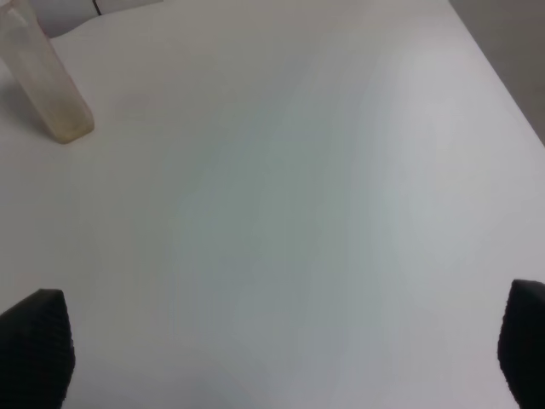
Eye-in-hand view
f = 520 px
The picture puts the spot at (118, 30) at a depth of 65 cm.
The picture puts the spot at (148, 239) at a depth of 44 cm.
The picture puts the spot at (336, 290) at a depth of 40 cm.
The picture puts the spot at (174, 377) at a depth of 37 cm.
The picture puts the spot at (96, 262) at a depth of 43 cm.
